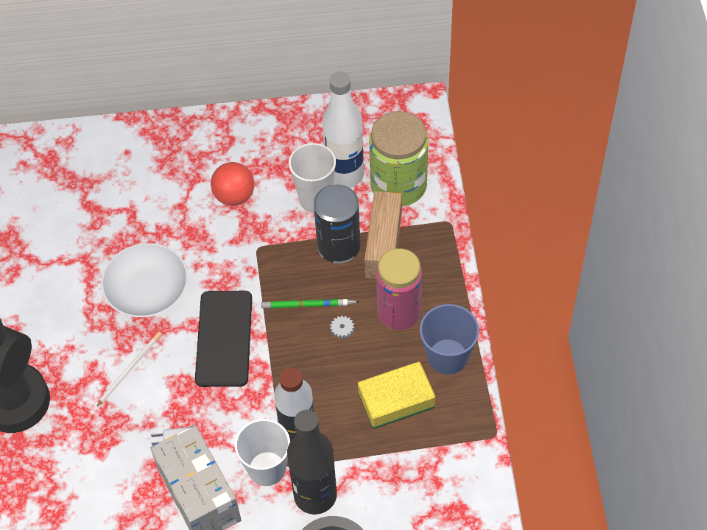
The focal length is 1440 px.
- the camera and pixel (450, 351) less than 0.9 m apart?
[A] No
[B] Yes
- A
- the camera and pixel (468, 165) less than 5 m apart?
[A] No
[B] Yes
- B
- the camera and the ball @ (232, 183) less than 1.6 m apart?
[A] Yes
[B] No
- B
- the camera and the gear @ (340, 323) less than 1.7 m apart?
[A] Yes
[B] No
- B
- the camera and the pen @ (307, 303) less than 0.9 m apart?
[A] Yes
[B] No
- B
